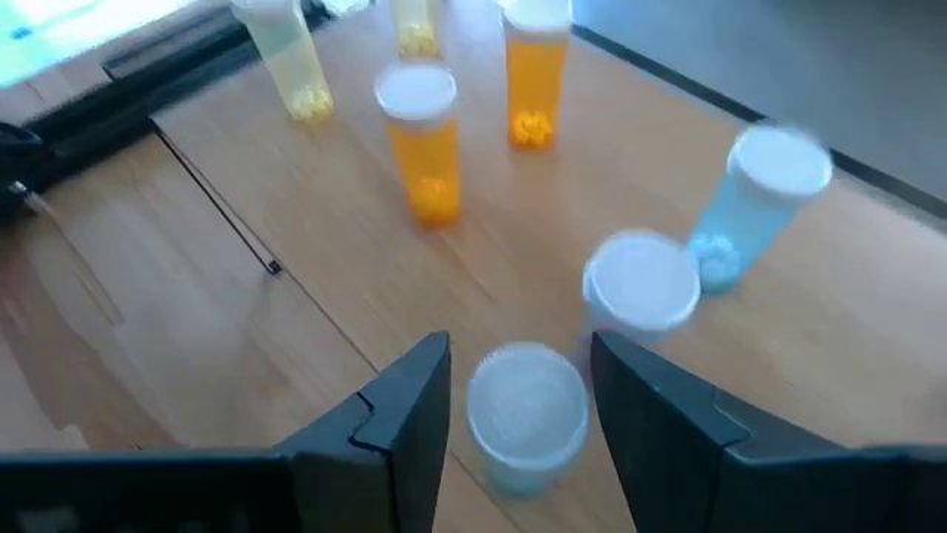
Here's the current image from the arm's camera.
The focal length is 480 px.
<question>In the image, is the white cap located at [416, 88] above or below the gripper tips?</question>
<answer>above</answer>
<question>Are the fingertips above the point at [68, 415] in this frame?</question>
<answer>yes</answer>
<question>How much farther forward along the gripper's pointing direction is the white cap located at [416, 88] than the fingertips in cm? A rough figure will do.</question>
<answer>7 centimeters</answer>
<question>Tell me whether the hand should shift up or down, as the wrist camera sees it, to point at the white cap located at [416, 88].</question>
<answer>up</answer>
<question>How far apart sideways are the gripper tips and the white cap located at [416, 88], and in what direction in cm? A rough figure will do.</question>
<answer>3 centimeters to the left</answer>
